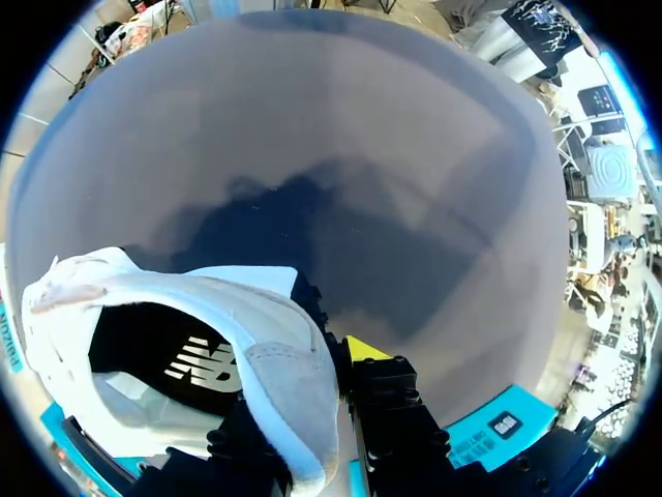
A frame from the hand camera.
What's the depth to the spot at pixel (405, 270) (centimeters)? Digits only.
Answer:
19.4
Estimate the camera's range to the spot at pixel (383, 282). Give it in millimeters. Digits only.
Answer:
191
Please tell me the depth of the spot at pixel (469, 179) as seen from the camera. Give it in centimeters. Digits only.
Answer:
20.2
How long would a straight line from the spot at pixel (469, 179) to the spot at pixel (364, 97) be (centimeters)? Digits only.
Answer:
14.5
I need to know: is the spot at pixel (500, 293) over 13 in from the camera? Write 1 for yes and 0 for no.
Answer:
0
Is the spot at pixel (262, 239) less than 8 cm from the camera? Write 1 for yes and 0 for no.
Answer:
0
